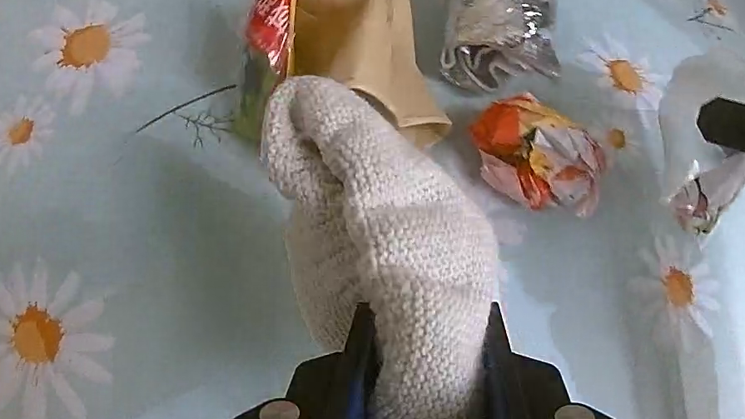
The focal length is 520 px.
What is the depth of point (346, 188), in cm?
10.6
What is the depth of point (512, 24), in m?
0.217
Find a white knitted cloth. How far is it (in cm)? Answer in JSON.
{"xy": [382, 251], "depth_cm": 9.9}
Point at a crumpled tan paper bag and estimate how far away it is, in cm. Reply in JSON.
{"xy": [363, 52], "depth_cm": 18.3}
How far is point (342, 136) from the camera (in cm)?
10.8
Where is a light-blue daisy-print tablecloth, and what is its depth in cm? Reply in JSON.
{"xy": [113, 218], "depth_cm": 17.8}
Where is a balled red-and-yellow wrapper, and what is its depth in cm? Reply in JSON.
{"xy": [536, 153], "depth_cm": 21.0}
